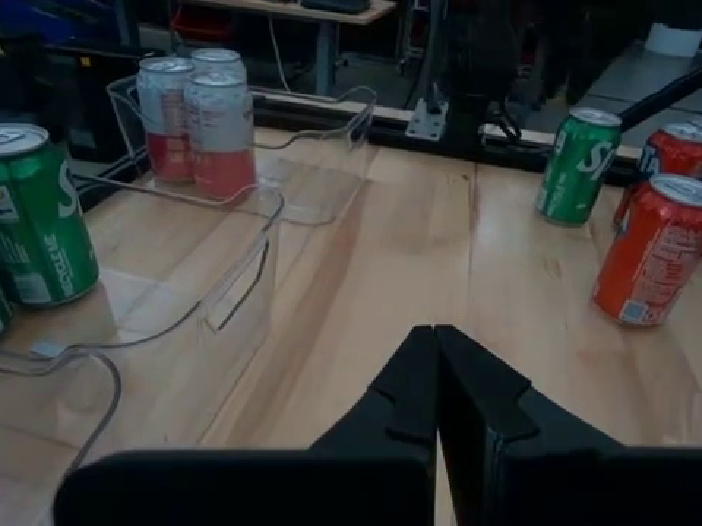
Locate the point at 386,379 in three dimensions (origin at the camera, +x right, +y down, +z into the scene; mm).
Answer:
(6, 19, 77)

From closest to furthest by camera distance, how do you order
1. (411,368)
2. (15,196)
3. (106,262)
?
1. (411,368)
2. (15,196)
3. (106,262)

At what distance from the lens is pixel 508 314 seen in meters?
0.404

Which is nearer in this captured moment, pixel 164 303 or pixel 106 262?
pixel 164 303

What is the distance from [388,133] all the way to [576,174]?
290 millimetres

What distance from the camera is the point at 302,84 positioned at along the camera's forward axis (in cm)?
312.8

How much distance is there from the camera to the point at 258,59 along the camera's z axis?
3.192 meters

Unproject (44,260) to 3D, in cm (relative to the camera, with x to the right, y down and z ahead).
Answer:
(-21.6, -0.1, 34.8)

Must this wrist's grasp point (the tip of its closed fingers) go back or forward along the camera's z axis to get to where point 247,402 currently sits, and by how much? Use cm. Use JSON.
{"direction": "forward", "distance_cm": 20.8}

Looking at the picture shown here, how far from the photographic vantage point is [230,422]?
0.996 ft

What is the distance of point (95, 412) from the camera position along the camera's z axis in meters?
0.305

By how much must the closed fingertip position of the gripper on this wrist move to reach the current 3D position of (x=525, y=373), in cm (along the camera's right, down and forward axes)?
(11.4, 6.4, 24.0)

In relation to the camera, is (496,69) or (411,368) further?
(496,69)

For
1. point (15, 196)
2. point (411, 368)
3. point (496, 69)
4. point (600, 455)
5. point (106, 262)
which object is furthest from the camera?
point (496, 69)

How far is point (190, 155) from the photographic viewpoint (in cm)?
51.9

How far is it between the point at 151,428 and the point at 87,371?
0.071 meters

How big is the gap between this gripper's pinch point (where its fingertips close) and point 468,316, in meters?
0.304

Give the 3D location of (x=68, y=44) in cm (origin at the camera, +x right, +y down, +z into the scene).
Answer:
(-135.9, -105.3, 237.7)

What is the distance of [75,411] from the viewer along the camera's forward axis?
0.305 metres

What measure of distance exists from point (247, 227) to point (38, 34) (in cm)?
274.8

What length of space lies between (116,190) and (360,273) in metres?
0.297

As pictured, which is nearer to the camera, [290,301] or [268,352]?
[268,352]

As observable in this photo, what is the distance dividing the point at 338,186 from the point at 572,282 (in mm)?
290

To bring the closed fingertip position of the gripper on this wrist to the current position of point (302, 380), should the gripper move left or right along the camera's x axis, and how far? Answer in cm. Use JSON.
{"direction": "left", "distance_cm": 5.2}

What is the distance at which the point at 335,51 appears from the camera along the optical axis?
2.880 m

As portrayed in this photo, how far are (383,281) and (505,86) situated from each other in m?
0.361

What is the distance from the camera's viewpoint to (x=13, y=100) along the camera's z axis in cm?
254.4
